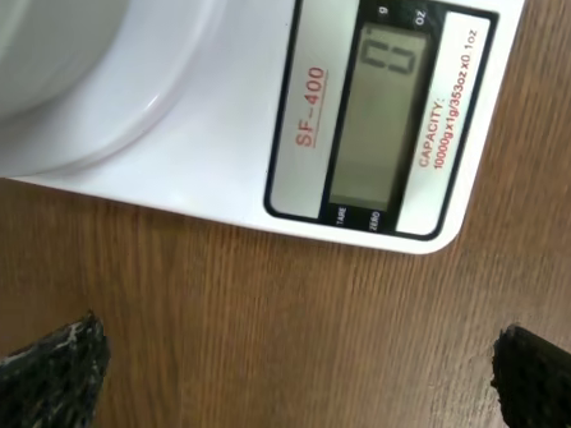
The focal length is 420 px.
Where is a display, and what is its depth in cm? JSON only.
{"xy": [391, 55], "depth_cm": 11.6}
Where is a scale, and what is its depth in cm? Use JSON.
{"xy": [280, 107], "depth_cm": 11.9}
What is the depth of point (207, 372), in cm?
17.0
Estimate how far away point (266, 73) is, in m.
0.117
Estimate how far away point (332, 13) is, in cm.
11.3
